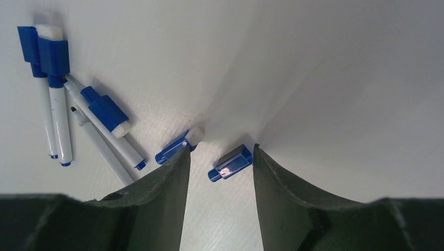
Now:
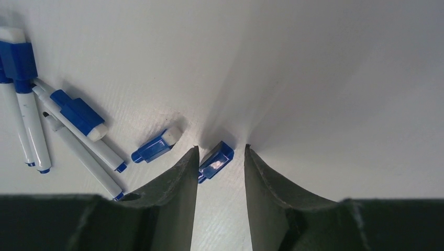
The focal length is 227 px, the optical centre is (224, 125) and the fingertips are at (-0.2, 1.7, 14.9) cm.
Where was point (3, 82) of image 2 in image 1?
[38, 76]
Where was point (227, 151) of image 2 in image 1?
[247, 154]
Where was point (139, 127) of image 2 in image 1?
[162, 126]
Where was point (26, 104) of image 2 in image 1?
[57, 99]
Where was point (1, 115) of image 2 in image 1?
[31, 107]
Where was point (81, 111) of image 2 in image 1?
[107, 108]
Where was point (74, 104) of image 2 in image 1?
[101, 100]
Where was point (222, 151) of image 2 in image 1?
[242, 154]
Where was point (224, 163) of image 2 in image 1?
[243, 167]
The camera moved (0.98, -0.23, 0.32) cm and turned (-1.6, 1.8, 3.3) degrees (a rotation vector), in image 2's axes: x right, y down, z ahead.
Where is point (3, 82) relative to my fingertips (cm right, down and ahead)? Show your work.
Match in image 1: (38, 76)
Lens distortion: small
Corrected for the turn = (38, 76) rotated by (1.6, -1.8, -3.3) degrees = (22, 79)
Shift in x = 22 - 3 = 19 px
Pixels from centre = 22 - 224 = -202 px
Depth = (focal length * move right - pixels from centre * move ahead) / shift = (227 * 0.98 - (-202) * 0.32) / 19 = (222.46 - (-64.64)) / 19 = 287.1 / 19 = 15.1 cm
Right of the camera: about -14.9 cm
Down from the camera: about -2.9 cm
From the fingertips = (right, down, depth) - fingertips = (-14.9, -2.9, 15.1) - (-0.2, 1.7, 14.9) = (-14.7, -4.6, 0.2) cm
Is that point where the fingertips would close? no
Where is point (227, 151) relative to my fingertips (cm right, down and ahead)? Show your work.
Match in image 1: (247, 154)
Lens distortion: small
Corrected for the turn = (247, 154) rotated by (1.6, -1.8, -3.3) degrees = (241, 146)
Shift in x = 241 - 227 = 14 px
Pixels from centre = 241 - 224 = 17 px
Depth = (focal length * move right - pixels from centre * move ahead) / shift = (227 * 0.98 - 17 * 0.32) / 14 = (222.46 - 5.44) / 14 = 217.02 / 14 = 15.5 cm
Right of the camera = (x - centre x) * depth / focal length = (227 - 224) * 15.5 / 227 = 0.2 cm
Down from the camera = (y - centre y) * depth / focal length = (151 - 125) * 15.5 / 227 = 1.8 cm
From the fingertips = (right, down, depth) - fingertips = (0.2, 1.8, 15.5) - (-0.2, 1.7, 14.9) = (0.4, 0.1, 0.6) cm
Is that point where the fingertips would close? yes
